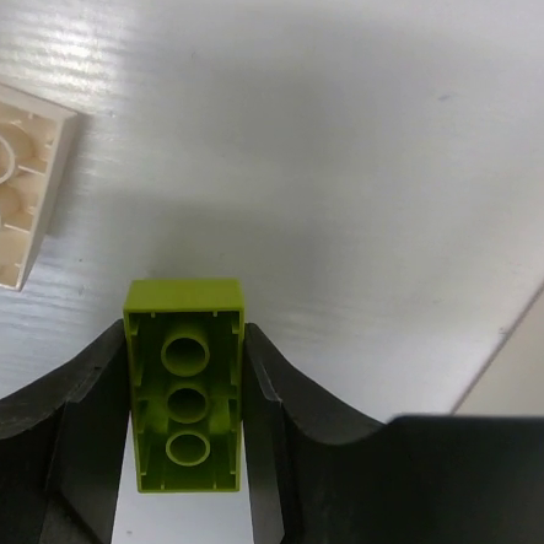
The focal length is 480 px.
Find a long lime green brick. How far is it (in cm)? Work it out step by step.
Pixel: (183, 323)
Edge pixels: (183, 281), (187, 491)
Apparent size = √((187 − 183)² + (491 − 281)²) = 210 px
True size ≈ 6.2 cm
Distance = focal length × true size / apparent size = 480 × 6.2 / 210 = 14.2 cm
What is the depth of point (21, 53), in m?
0.127
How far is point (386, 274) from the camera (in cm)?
15.9
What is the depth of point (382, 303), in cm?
16.3
